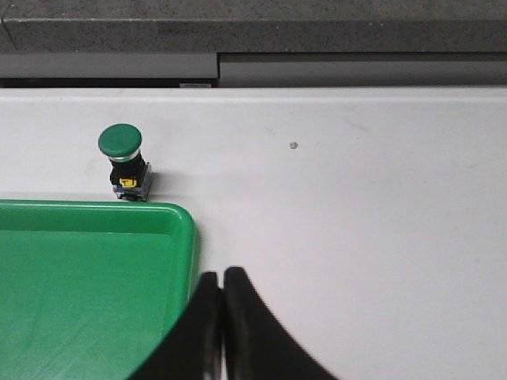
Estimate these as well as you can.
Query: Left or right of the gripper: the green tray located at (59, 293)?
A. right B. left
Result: B
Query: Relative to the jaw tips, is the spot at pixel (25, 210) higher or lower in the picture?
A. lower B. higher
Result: B
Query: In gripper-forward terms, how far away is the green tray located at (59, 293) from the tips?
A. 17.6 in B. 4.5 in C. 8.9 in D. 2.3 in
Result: C
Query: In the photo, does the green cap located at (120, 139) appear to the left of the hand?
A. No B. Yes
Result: B
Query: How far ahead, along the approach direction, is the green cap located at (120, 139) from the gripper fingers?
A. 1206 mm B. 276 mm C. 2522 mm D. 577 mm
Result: B
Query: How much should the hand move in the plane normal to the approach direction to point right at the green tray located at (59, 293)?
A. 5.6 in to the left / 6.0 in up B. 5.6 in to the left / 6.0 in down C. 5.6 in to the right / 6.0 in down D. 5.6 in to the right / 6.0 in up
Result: B
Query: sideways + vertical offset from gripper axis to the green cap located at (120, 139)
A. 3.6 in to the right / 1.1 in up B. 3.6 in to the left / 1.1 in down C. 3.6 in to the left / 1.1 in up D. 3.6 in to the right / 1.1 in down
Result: B
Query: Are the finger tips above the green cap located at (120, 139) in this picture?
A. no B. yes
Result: A
